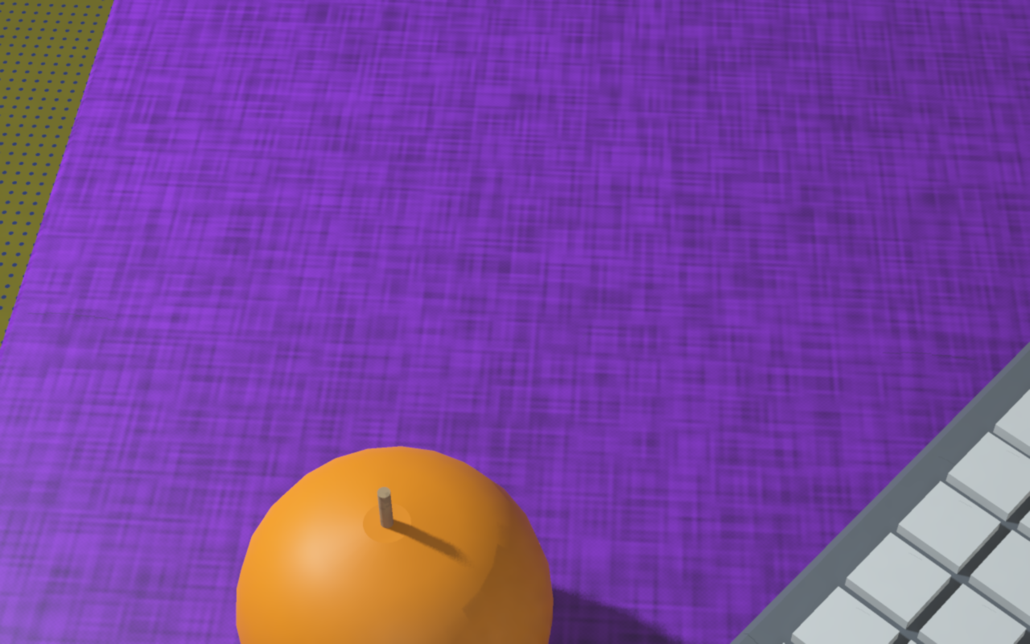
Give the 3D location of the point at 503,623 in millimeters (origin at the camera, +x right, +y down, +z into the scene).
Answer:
(-2, 58, 338)

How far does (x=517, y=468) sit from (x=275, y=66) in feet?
0.53

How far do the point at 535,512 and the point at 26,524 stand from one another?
11.8 centimetres

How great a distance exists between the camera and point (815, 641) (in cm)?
37.0

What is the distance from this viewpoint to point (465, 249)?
1.528 ft

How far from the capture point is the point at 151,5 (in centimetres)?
53.1

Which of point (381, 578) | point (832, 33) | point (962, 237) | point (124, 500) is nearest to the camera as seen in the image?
point (381, 578)

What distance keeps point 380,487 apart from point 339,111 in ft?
0.60

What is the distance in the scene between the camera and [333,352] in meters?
0.44

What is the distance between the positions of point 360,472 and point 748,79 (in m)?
0.21

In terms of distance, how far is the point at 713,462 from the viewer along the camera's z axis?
421 millimetres

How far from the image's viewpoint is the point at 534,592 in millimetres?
347

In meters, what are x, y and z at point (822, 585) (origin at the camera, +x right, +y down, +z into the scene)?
(0.067, 0.057, 0.382)

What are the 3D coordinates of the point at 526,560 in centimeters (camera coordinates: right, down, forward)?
(0.2, 4.7, 34.7)

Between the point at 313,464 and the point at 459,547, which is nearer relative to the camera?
the point at 459,547

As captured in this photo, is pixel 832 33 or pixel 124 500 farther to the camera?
pixel 832 33

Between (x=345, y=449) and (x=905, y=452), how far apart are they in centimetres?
13.4

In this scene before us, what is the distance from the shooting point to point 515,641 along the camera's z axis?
34.1 cm

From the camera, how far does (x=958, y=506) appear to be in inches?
15.43

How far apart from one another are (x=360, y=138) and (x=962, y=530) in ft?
0.66

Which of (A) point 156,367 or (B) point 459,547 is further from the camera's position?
(A) point 156,367

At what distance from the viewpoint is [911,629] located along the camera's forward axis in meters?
0.38

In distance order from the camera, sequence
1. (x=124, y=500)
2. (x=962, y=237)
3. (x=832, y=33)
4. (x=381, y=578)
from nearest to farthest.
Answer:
(x=381, y=578), (x=124, y=500), (x=962, y=237), (x=832, y=33)
